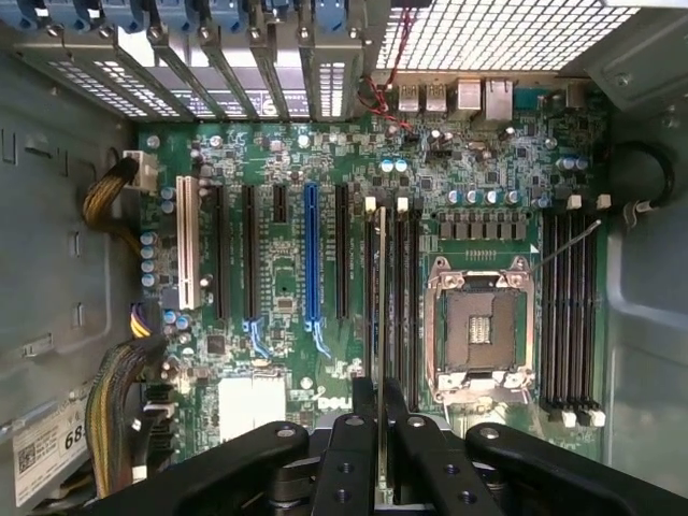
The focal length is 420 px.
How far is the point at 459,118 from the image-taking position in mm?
280

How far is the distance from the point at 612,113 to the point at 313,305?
24.4cm

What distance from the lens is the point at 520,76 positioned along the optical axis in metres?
0.255

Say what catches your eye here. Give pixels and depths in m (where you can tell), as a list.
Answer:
- CPU socket [478,324]: 0.293 m
- ram [381,324]
- green motherboard [281,161]: 0.284 m

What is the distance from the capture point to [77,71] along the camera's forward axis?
19.4cm

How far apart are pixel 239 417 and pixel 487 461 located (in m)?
0.225

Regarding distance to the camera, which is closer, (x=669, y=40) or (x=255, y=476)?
(x=255, y=476)

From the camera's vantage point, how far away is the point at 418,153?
0.286 m

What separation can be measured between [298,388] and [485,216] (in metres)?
0.175

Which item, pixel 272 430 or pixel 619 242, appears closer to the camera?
pixel 272 430

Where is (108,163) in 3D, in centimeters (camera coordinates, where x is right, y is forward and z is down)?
(-14.4, 25.7, -6.1)

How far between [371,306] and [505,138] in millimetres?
145

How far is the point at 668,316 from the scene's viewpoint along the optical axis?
0.806ft

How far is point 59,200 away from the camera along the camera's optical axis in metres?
0.210

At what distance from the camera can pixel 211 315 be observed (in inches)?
11.32

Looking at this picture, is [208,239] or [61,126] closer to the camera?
[61,126]

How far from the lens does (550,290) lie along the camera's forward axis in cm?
29.1

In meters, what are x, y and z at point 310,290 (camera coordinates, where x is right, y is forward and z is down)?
(-0.022, 0.279, 0.018)
